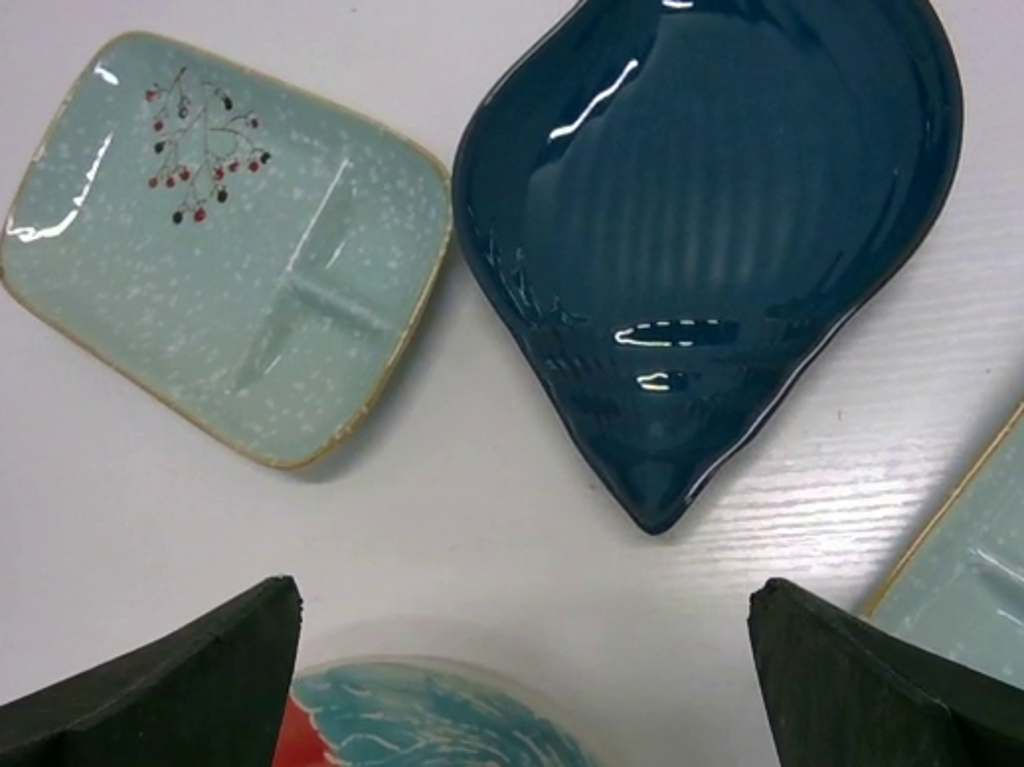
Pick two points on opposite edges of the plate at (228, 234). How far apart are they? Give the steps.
Real span ~ 13.9 cm
Edge pixels: (145, 386), (305, 93)
Span in the image = sqrt((305 - 145)**2 + (386 - 93)**2) = 334 px
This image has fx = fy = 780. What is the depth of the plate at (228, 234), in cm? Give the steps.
Depth = focal length * real span / span in the image = 780 * 13.9 / 334 = 32.5 cm
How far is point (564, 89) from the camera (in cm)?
27.4
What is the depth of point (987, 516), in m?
0.218
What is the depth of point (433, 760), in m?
0.263
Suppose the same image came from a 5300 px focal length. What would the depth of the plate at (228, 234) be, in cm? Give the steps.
Depth = focal length * real span / span in the image = 5300 * 13.9 / 334 = 220.6 cm
